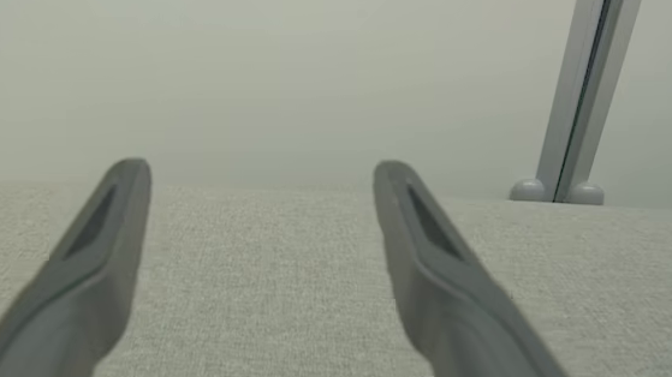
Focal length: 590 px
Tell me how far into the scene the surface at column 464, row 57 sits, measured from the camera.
~683 millimetres
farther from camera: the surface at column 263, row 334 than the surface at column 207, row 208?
no
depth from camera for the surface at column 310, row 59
~683 millimetres
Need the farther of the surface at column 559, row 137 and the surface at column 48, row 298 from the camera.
the surface at column 559, row 137
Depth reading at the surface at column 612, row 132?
~733 millimetres
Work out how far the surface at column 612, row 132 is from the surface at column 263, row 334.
~584 millimetres
